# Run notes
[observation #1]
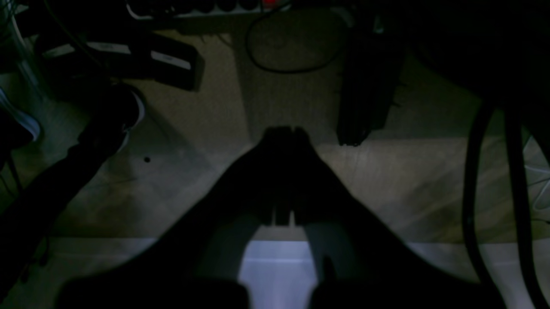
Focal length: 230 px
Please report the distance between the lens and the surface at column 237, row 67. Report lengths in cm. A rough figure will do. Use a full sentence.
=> The distance from the camera to the surface at column 237, row 67 is 25 cm.
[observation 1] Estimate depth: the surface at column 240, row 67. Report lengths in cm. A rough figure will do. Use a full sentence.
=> In camera coordinates, the surface at column 240, row 67 has a depth of 25 cm.
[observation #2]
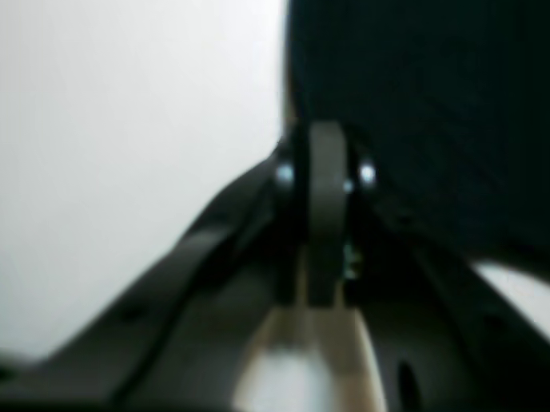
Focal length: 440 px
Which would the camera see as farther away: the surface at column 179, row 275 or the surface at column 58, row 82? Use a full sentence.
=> Between the surface at column 179, row 275 and the surface at column 58, row 82, the one lying at greater depth is the surface at column 58, row 82.
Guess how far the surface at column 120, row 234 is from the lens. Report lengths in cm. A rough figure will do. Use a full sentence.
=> Relative to the camera, the surface at column 120, row 234 sits at a depth of 12 cm.
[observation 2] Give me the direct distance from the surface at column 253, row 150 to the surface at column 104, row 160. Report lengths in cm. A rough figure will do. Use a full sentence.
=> The surface at column 104, row 160 lies at a distance from the surface at column 253, row 150 of about 4 cm.
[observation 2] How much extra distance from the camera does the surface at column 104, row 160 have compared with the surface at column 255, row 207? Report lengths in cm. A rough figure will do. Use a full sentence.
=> The extra depth of the surface at column 104, row 160 over the surface at column 255, row 207 is 4 cm.
